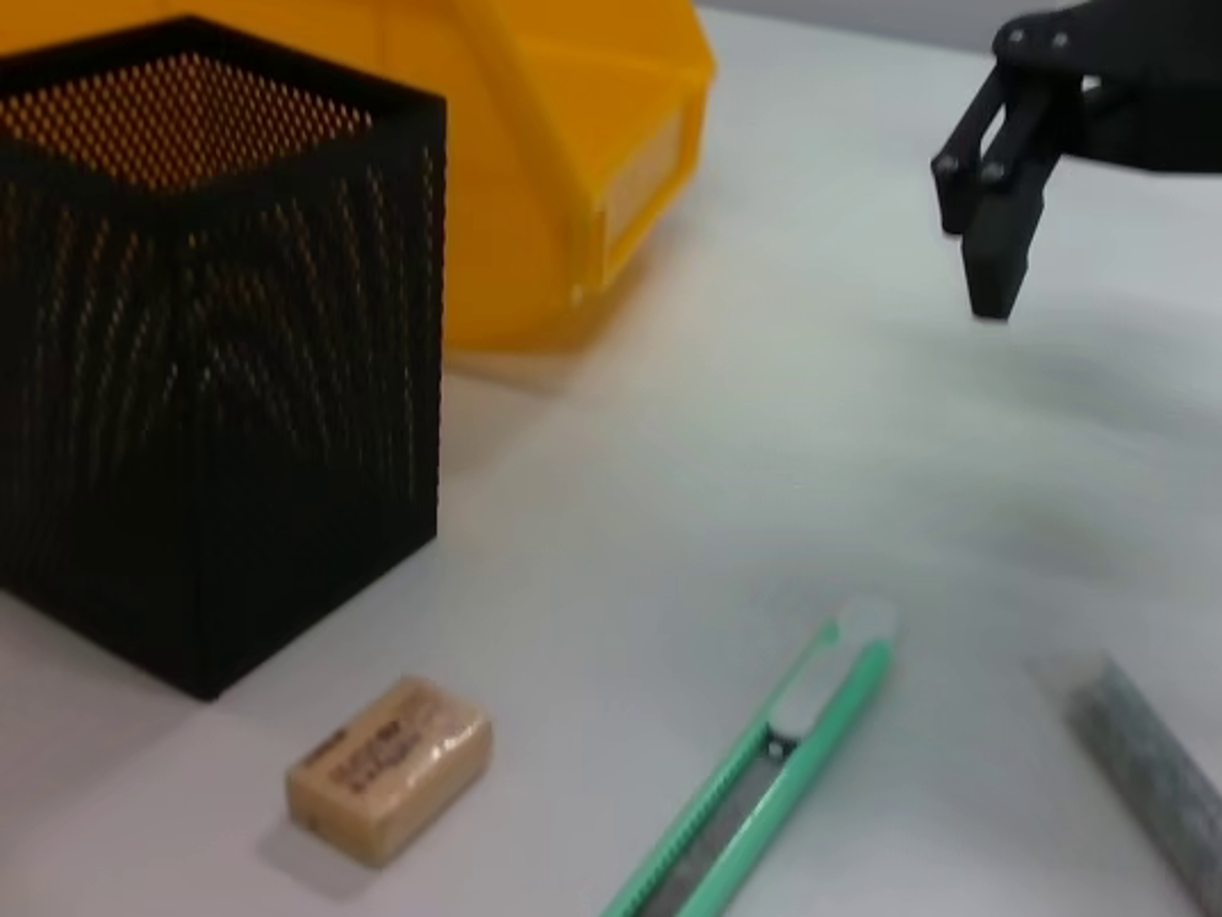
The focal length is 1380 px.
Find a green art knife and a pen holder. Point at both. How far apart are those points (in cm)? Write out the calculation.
Green art knife: pixel (674, 895), depth ≈ 24.1 cm
Pen holder: pixel (224, 199), depth ≈ 23.0 cm
Gap in the image plane ≈ 14.0 cm
Depth gap = 24.1 − 23.0 = 1.1 cm
Straight-line distance = √(gap in the image plane² + depth gap²) = √(14.0² + 1.1²) = 14.0 cm
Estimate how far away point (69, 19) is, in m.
0.377
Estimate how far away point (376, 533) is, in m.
0.308
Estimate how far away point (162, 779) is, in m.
0.260
